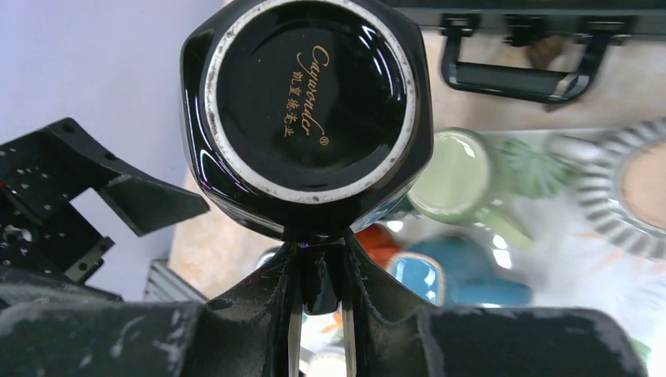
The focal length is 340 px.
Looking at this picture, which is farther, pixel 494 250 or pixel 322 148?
pixel 494 250

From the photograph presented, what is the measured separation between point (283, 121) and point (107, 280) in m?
0.784

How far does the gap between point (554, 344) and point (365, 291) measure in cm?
5.4

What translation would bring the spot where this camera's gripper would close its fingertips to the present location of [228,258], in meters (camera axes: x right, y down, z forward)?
(-0.180, 0.099, 0.447)

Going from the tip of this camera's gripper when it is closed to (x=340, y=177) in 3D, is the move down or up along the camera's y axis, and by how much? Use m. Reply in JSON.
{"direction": "up", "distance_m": 0.024}

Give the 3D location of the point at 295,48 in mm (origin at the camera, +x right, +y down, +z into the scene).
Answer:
(-10, -38, 90)

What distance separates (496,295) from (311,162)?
0.245m

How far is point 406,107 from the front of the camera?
9.2 centimetres

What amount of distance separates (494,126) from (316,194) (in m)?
0.328

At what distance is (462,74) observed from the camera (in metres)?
0.333

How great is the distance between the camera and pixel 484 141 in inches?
10.83

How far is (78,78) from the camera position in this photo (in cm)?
57.5

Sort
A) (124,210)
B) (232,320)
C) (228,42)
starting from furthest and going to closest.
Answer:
(124,210) > (228,42) > (232,320)

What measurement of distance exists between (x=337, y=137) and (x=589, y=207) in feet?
0.810

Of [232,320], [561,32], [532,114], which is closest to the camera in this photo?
[232,320]

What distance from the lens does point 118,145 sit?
649 mm

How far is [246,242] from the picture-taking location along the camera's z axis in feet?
1.882

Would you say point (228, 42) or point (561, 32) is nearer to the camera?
point (228, 42)

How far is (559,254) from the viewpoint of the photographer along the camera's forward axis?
0.307 metres

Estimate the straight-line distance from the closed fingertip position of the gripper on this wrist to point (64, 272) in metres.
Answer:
0.193

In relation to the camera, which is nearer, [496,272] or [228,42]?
[228,42]

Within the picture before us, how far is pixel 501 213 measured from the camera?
11.05 inches

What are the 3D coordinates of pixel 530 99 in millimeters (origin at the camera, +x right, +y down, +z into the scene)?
(176, -82, 301)

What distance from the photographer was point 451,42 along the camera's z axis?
342 mm

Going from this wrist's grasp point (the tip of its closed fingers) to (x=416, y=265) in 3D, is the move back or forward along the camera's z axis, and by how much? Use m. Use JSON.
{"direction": "forward", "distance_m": 0.127}

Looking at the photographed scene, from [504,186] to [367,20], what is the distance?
246mm

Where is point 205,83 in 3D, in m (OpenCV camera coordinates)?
(-0.032, -0.027, 0.084)
